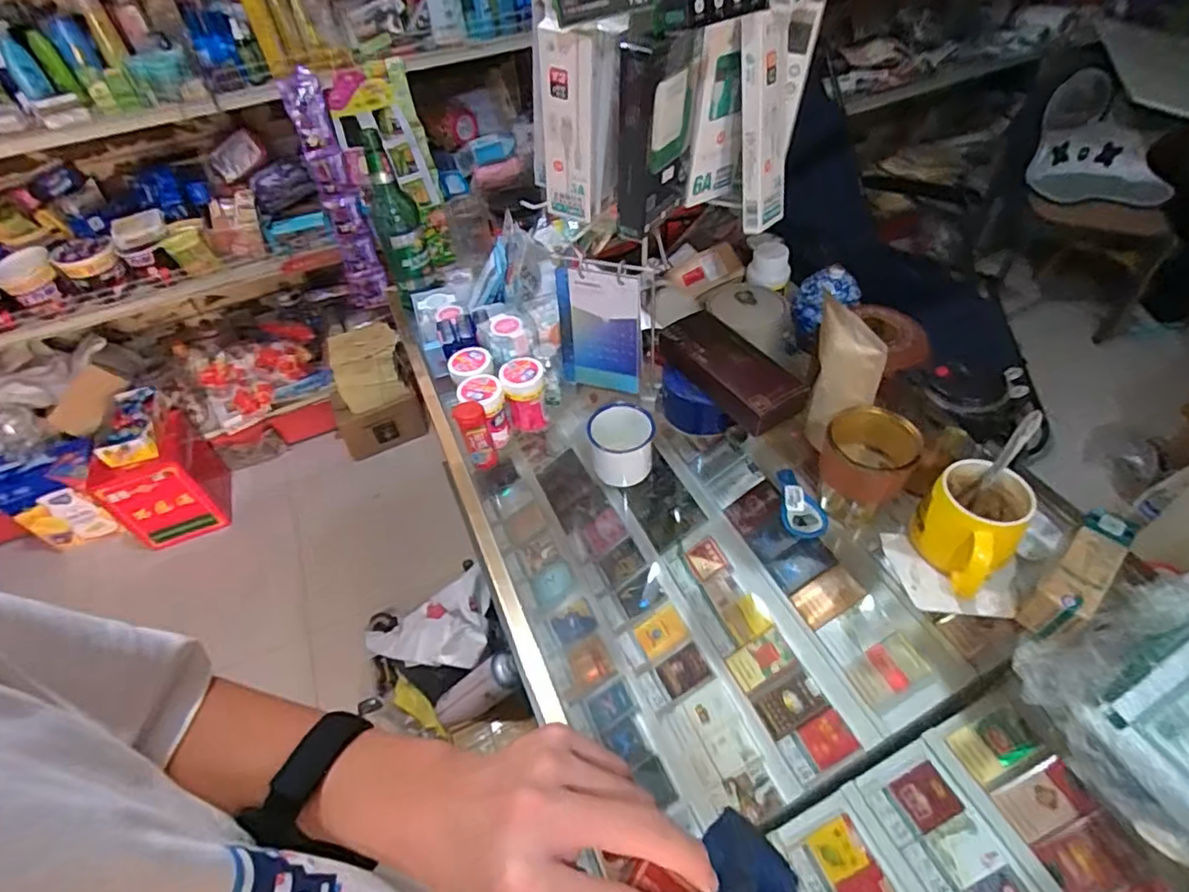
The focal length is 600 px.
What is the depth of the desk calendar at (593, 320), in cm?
74.3
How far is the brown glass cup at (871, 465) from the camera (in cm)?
65.2
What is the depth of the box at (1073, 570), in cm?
56.1
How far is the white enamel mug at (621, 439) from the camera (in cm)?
70.9
